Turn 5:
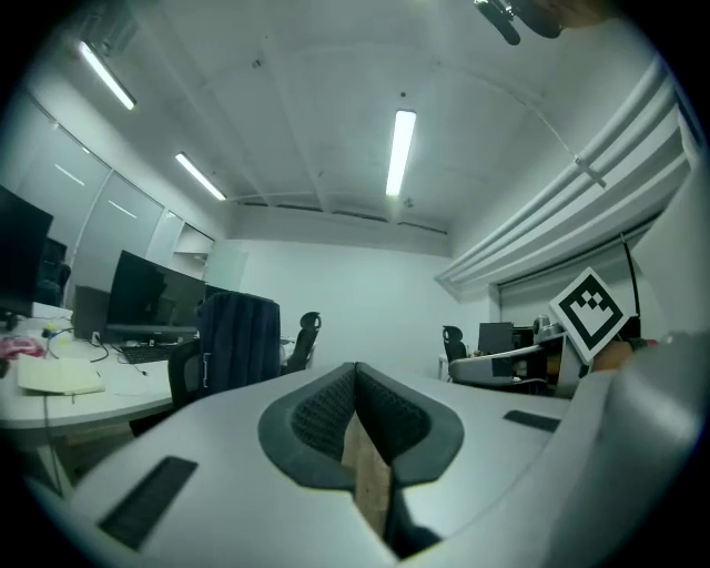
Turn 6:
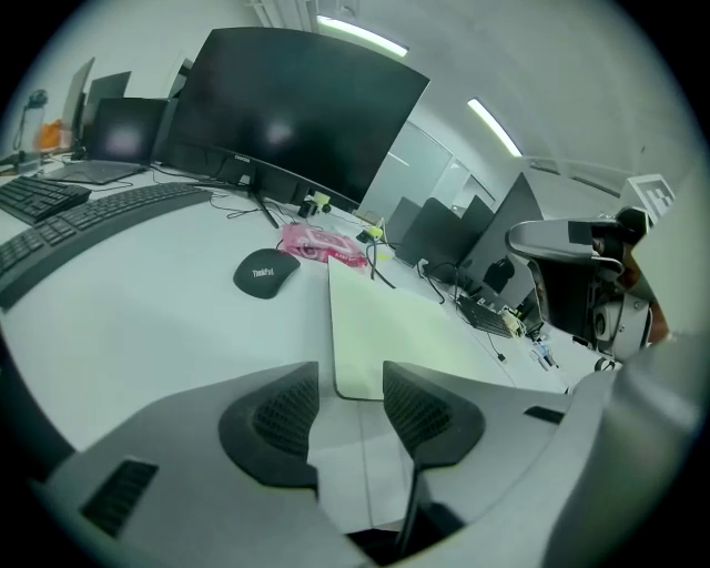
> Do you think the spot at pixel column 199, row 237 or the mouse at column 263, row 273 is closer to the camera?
The mouse at column 263, row 273, by the look of it.
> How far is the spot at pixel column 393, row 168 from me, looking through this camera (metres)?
The depth is 2.6 m.
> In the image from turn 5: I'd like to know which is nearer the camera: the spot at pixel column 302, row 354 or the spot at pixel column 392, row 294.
The spot at pixel column 302, row 354.
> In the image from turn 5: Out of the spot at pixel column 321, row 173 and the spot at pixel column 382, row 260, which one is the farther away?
The spot at pixel column 382, row 260 is deeper.
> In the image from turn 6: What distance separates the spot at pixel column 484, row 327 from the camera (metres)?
0.5 m.
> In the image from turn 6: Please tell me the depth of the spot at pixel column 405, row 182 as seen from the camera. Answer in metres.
Looks like 2.8 m.
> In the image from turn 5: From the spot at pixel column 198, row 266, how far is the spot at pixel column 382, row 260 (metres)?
Estimated: 4.3 m.
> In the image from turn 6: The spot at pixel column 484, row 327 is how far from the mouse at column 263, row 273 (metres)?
Approximately 0.6 m.
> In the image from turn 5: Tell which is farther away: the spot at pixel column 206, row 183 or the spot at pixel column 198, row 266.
The spot at pixel column 198, row 266 is further away.
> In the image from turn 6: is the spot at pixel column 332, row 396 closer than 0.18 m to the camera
Yes
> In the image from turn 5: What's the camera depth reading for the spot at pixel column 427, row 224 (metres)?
That's 3.8 m.
